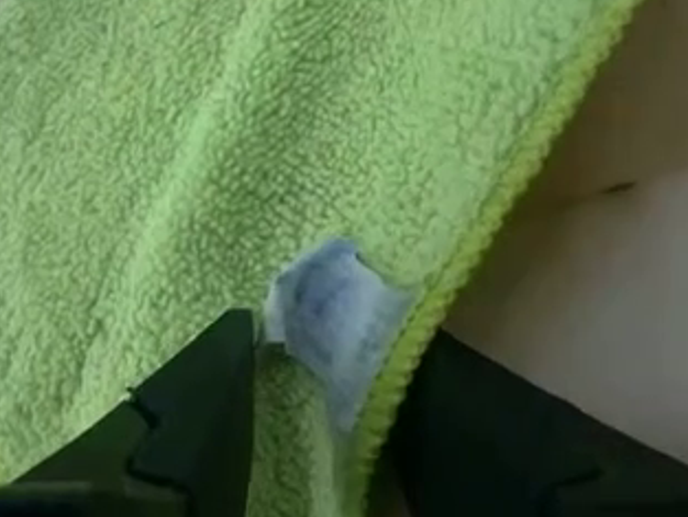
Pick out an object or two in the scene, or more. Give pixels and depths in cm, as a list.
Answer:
- white tag (339, 309): 10.4 cm

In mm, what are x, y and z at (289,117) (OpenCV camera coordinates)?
(-10, -24, 119)

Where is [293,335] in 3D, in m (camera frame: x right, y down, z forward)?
(-0.008, 0.011, 0.107)

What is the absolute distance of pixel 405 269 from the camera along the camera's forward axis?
0.105 meters

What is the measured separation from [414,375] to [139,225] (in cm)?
6.3

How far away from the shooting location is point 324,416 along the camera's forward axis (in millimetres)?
103

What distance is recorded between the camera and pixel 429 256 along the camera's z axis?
10.3cm

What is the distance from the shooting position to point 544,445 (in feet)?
0.225

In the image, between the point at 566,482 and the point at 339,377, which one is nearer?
the point at 566,482

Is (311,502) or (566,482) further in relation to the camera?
(311,502)

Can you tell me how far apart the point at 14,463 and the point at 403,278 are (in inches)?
3.03

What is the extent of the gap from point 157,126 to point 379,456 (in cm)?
7.4

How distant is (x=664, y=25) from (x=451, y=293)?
47mm

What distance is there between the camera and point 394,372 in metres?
0.094

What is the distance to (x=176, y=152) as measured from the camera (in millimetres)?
130

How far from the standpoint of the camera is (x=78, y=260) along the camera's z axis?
13.1 centimetres

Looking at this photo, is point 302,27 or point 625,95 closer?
point 625,95

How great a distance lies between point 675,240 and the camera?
0.096 meters
